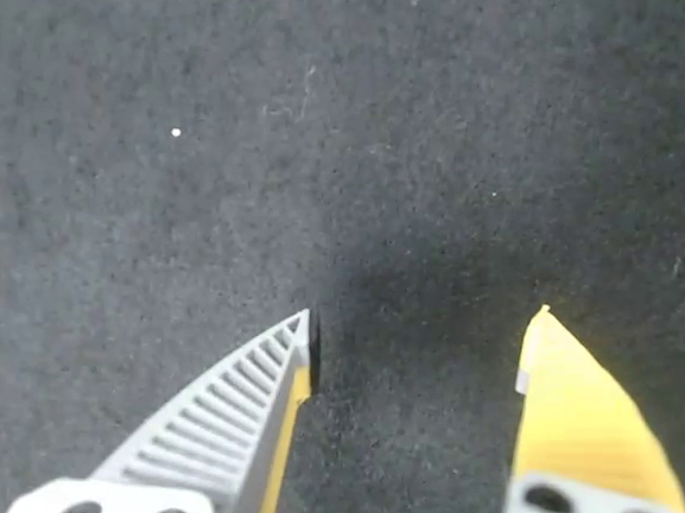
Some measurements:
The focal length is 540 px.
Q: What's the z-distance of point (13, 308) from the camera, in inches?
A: I'd say 6 in.
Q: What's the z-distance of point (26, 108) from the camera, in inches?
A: I'd say 5 in.
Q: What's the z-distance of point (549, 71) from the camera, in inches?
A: I'd say 5 in.
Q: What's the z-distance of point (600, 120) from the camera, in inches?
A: I'd say 5 in.
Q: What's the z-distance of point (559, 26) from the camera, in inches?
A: I'd say 5 in.
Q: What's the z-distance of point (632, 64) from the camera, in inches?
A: I'd say 5 in.
